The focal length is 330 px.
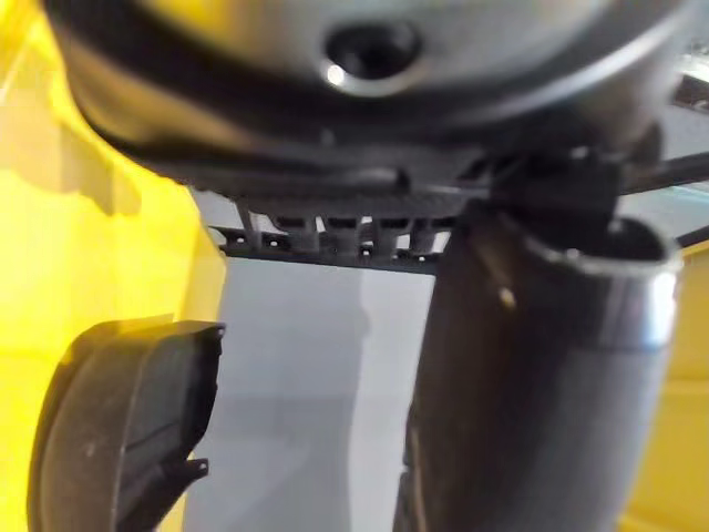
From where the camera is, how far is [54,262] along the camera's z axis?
0.540 feet

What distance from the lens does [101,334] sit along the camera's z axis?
0.695ft

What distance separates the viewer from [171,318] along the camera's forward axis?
33.4 centimetres

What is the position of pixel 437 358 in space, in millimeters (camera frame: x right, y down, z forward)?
(13, 15, 64)

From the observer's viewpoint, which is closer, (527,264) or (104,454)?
(527,264)

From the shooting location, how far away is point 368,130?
50 mm

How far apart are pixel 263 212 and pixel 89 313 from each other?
189 mm

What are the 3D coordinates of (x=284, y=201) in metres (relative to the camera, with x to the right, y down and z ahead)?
(-0.018, -0.017, 0.069)

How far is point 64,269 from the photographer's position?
0.564ft

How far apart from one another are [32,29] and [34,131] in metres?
0.041

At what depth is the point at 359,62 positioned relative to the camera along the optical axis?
0.153 feet

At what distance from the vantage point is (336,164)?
0.055m

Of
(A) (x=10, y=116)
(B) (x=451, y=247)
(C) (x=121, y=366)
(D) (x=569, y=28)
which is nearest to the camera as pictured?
(D) (x=569, y=28)

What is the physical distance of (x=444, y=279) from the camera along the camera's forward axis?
63mm

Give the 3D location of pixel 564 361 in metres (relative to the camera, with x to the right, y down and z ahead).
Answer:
(0.027, 0.011, 0.045)

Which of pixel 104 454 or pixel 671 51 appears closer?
pixel 671 51

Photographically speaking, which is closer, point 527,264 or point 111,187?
point 527,264

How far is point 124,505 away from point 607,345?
0.280 metres

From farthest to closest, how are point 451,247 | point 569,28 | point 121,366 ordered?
point 121,366
point 451,247
point 569,28

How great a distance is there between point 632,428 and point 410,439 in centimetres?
4.0

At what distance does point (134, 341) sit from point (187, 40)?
21.5 centimetres

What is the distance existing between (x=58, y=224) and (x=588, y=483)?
0.746 feet

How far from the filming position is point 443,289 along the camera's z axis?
6.4 cm
